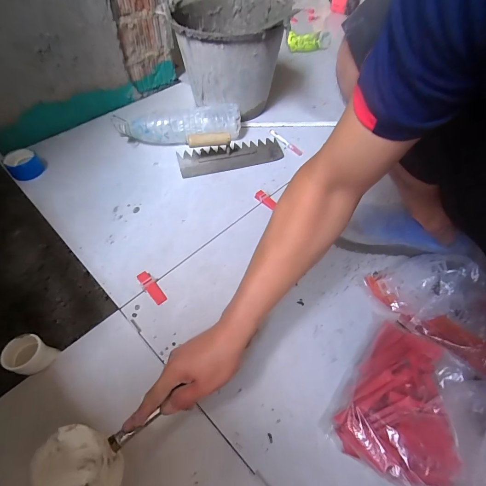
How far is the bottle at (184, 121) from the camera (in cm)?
82.2
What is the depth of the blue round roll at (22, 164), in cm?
74.3
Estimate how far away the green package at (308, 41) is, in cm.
67.4
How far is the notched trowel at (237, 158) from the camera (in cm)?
78.8
